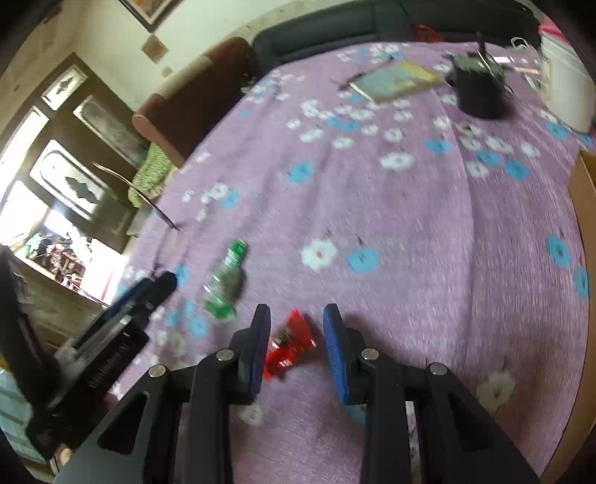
what depth is the red-wrapped snack @ (291, 343) at
Give it in centimetres. Reply in plain English.
Answer: The red-wrapped snack @ (291, 343) sits about 13.0 cm away.
what depth is the green snack @ (225, 279) at
Give it in centimetres. Reply in plain English.
Answer: The green snack @ (225, 279) sits about 18.4 cm away.
what depth is pixel (146, 145) at
Give it in centimetres. Reply in plain English.
Answer: Pixel (146, 145) sits about 246.2 cm away.
